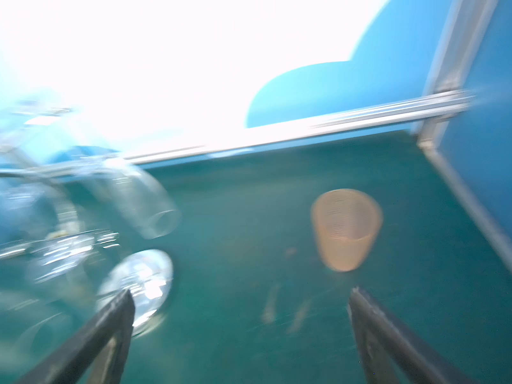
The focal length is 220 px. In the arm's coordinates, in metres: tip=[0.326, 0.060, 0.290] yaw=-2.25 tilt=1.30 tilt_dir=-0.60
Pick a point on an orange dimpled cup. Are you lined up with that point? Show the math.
Orange dimpled cup: pixel (355, 208)
Where the gripper would land if lowered vertically: (294, 379)
Error right in the picture: about 0.130 m
Error up in the picture: about 0.163 m
Picture right, in the arm's axes = (cos(yaw), sin(yaw)) = (cos(-2.25), sin(-2.25)) = (-0.628, -0.778)
Picture up, in the arm's axes = (-sin(yaw), cos(yaw)) = (0.778, -0.628)
Move = error right * picture right + error up * picture up = 0.130 * (-0.628, -0.778) + 0.163 * (0.778, -0.628) = (0.045, -0.204) m
New position = tip + move = (0.326, 0.060) + (0.045, -0.204) = (0.371, -0.144) m
Distance to move = sqrt(0.045^2 + (-0.204)^2) = 0.209 m
Lined up (within 0.02 m)? 0.209 >= 0.02, so no
